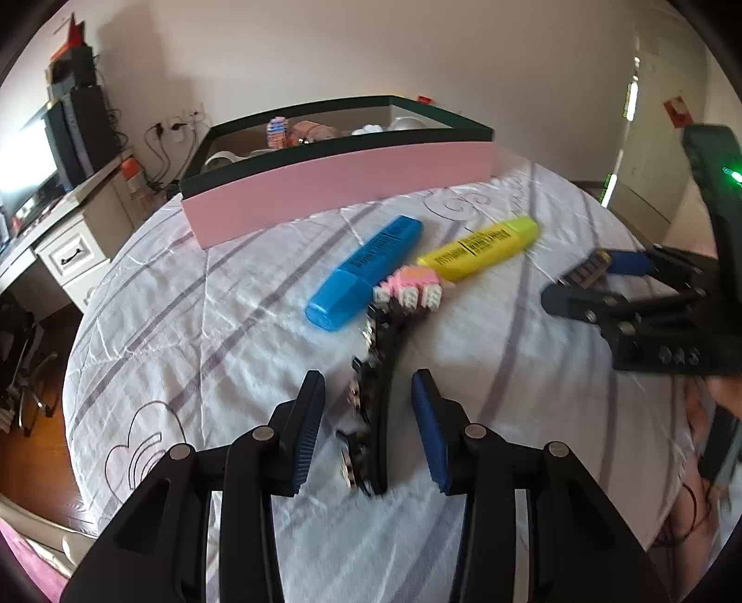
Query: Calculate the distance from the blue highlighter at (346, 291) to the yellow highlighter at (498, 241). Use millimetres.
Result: 103 millimetres
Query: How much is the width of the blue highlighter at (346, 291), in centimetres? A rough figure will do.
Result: 2 centimetres
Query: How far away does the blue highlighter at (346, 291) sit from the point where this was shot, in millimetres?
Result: 138 millimetres
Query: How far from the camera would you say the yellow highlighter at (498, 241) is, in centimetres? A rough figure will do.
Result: 16 centimetres
